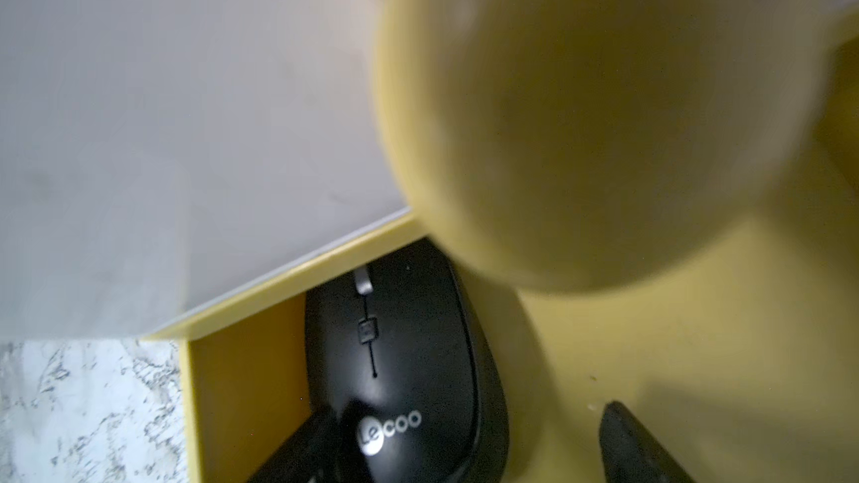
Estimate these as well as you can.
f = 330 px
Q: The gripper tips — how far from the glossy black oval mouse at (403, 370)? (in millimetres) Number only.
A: 24
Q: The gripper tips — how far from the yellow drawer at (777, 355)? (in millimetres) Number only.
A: 96
